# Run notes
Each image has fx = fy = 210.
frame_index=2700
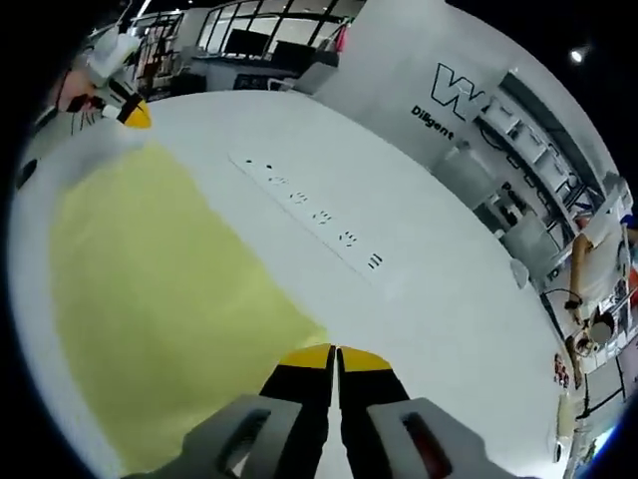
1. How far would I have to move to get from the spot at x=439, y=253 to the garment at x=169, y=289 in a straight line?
37.5 cm.
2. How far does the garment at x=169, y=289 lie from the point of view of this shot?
13.1 cm.
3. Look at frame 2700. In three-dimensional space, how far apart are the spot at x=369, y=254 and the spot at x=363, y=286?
4.9 cm.
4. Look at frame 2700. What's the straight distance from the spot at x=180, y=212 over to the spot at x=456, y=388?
36.6 cm.
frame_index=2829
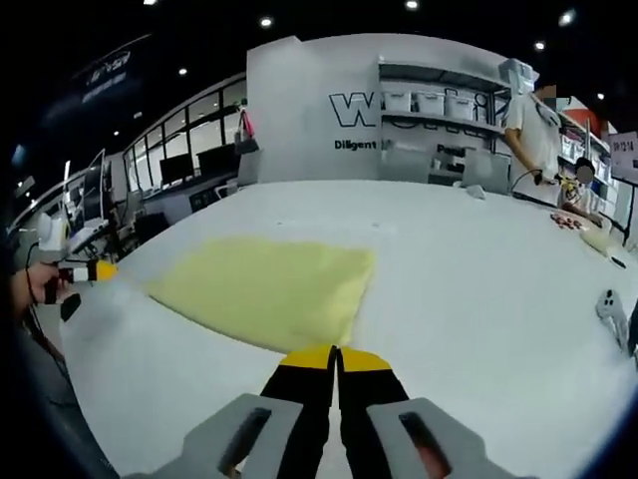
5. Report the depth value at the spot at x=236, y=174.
232.9 cm.
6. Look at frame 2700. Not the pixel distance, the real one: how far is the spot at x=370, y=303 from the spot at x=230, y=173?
23.9 cm.
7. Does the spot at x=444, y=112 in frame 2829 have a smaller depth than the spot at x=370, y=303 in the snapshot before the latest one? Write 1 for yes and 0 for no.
0
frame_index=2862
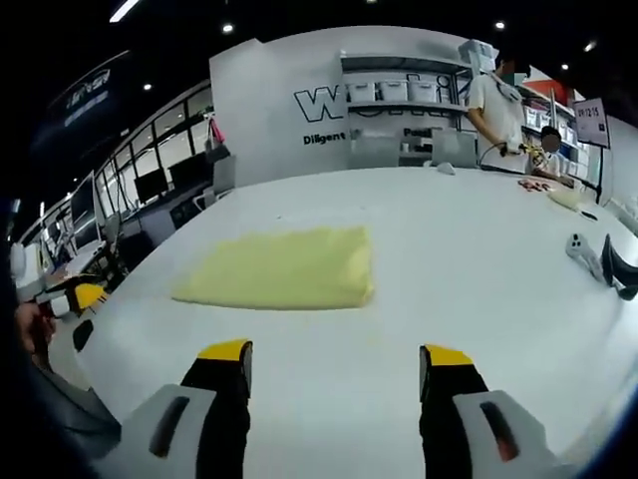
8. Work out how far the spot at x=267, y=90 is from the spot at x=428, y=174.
243.0 cm.
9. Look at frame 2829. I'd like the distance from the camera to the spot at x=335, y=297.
26.0 cm.
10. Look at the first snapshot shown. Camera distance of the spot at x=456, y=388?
17.6 cm.
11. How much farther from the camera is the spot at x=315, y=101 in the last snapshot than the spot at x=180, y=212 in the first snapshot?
197.3 cm.
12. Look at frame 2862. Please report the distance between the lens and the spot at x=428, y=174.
83.0 cm.
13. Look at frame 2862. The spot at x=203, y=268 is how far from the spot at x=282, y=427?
34.9 cm.
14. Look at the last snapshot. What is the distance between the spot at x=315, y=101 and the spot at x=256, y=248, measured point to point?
253.9 cm.
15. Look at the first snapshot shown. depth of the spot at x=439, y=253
33.1 cm.
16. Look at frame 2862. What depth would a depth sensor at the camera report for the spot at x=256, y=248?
42.1 cm.
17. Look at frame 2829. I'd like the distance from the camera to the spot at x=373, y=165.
243.5 cm.
